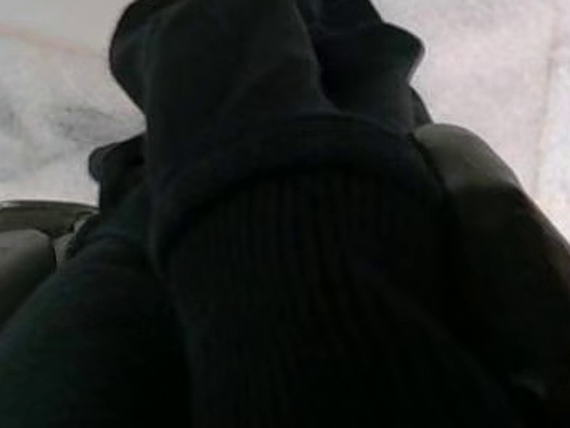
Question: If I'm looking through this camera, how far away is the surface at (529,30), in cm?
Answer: Roughly 59.6 cm.

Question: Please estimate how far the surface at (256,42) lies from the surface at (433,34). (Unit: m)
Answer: Roughly 0.539 m.

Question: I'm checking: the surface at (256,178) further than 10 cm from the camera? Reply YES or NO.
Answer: NO.

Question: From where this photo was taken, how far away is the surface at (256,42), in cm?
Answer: Roughly 8.4 cm.

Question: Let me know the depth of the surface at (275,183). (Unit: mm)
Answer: Roughly 63 mm.

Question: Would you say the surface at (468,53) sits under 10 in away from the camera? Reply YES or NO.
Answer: NO.

